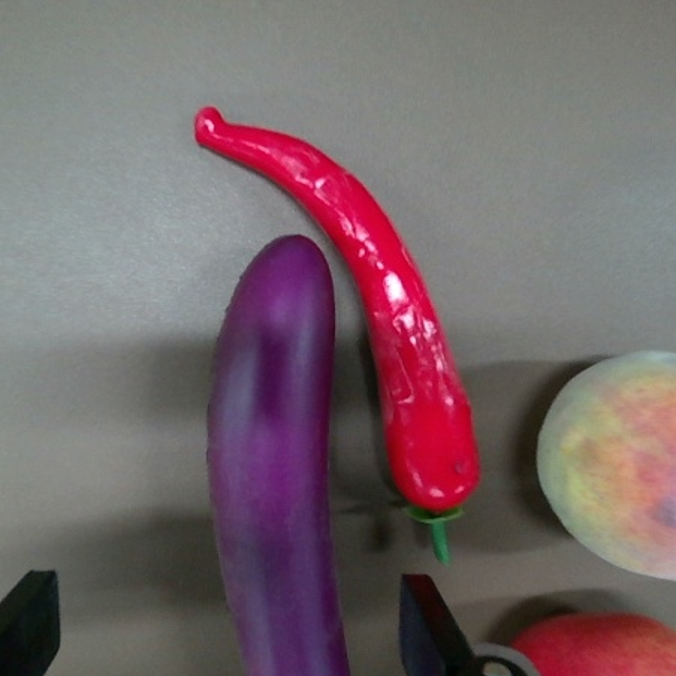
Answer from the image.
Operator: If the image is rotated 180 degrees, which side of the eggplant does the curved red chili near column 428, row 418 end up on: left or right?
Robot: left
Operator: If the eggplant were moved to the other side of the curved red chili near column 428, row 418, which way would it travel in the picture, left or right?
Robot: right
